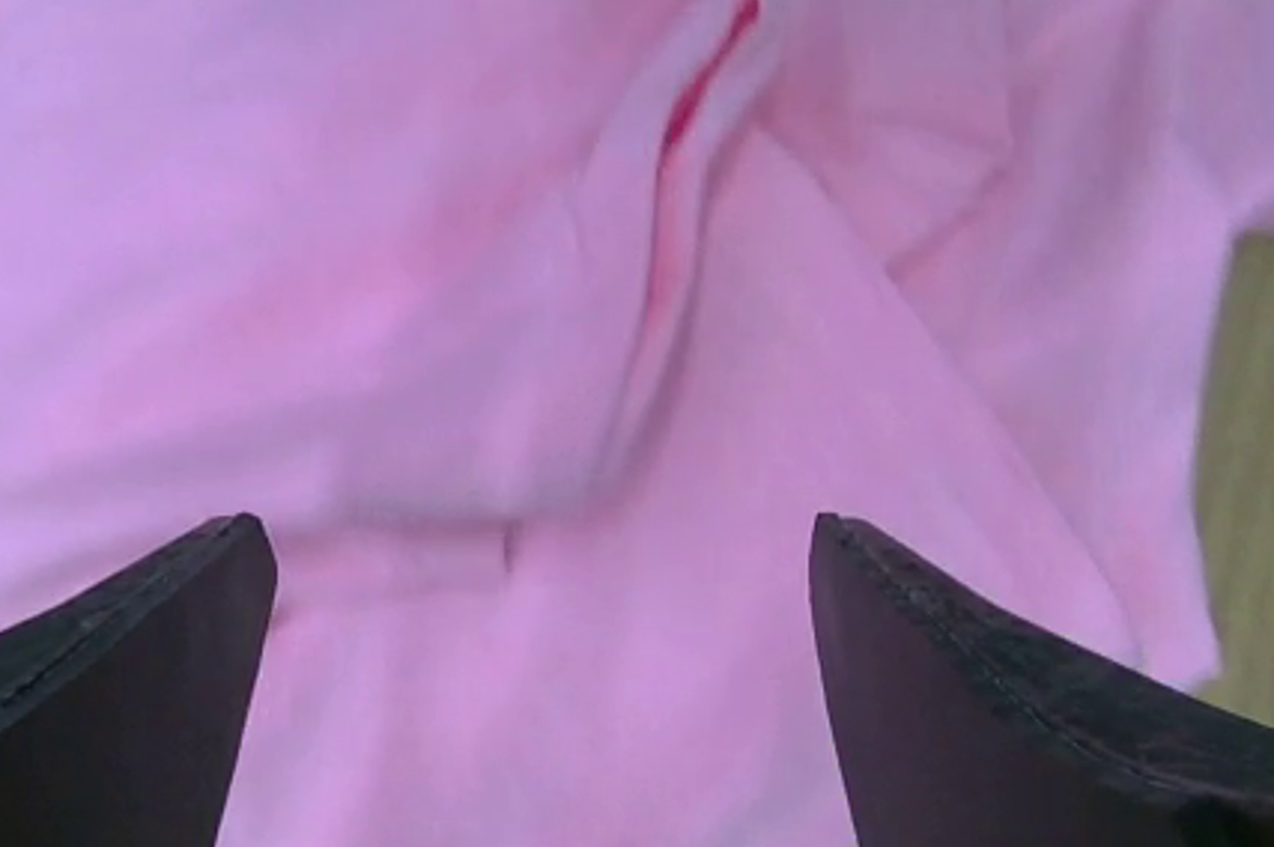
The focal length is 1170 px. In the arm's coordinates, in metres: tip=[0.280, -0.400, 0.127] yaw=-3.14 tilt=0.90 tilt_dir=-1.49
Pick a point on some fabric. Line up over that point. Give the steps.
Fabric: pixel (666, 177)
Going straight down, the gripper lands at: (593, 497)
Error right in the picture: about 0.014 m
Error up in the picture: about 0.062 m
Picture right, in the arm's axes = (cos(yaw), sin(yaw)) = (cos(-3.14), sin(-3.14)) = (-1.000, -0.002)
Picture up, in the arm's axes = (-sin(yaw), cos(yaw)) = (0.002, -1.000)
Move = error right * picture right + error up * picture up = 0.014 * (-1.000, -0.002) + 0.062 * (0.002, -1.000) = (-0.014, -0.062) m
Goal = tip + move = (0.280, -0.400) + (-0.014, -0.062) = (0.266, -0.462) m
Length of the move = sqrt((-0.014)^2 + (-0.062)^2) = 0.064 m
Already lined up (within 0.02 m)? 0.064 >= 0.02, so no
